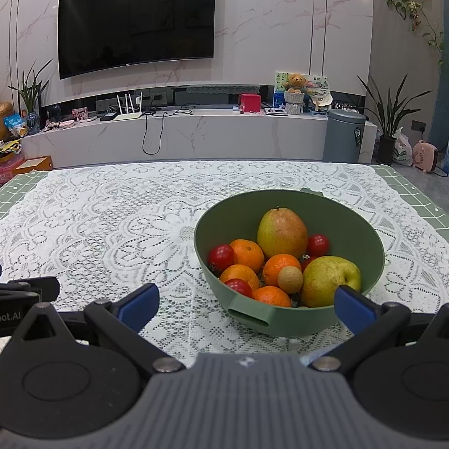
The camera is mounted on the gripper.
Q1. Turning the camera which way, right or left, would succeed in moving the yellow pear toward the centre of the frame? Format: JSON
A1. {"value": "right"}

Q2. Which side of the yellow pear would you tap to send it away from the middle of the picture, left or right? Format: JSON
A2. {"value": "left"}

